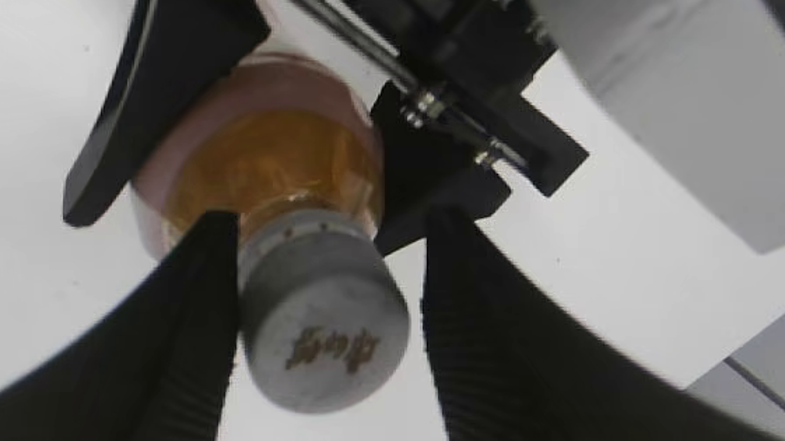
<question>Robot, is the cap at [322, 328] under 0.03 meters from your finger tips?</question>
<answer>Yes</answer>
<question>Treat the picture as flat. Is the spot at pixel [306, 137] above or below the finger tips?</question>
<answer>Above</answer>
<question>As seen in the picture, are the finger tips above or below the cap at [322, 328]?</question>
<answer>Above</answer>
